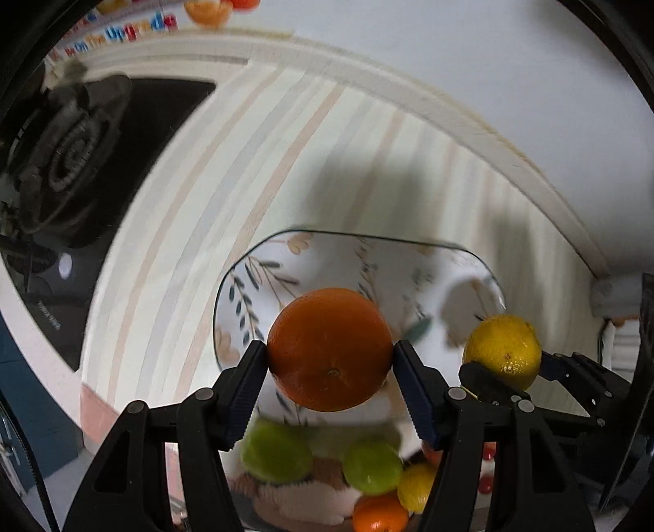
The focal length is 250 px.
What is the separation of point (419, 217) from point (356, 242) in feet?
0.279

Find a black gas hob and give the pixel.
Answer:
(70,164)

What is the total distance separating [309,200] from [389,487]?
27.4 centimetres

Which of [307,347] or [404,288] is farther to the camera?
[404,288]

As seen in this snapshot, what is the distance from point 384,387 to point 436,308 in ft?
0.289

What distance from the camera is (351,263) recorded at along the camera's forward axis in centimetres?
20.8

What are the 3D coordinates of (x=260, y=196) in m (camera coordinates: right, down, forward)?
(-0.063, -0.075, 0.217)

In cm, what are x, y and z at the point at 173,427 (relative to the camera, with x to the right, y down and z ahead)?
(-4.8, 4.6, 5.6)

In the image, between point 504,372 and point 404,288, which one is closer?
point 504,372

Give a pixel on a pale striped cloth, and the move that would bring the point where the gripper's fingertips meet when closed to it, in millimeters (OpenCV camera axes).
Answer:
(184, 196), offset (-141, -115, 77)

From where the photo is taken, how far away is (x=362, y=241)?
19.8 centimetres

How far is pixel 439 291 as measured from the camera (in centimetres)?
22.2

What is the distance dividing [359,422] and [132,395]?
0.751ft

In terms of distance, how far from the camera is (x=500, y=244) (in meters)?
0.249

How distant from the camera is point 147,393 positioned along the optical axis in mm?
182

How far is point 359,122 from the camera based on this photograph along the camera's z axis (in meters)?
0.240

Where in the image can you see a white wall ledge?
(470, 122)

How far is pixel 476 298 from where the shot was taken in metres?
0.221

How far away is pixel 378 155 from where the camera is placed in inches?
9.35

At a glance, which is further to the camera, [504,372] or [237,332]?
[237,332]

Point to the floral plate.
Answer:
(262, 278)

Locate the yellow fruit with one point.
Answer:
[504,350]
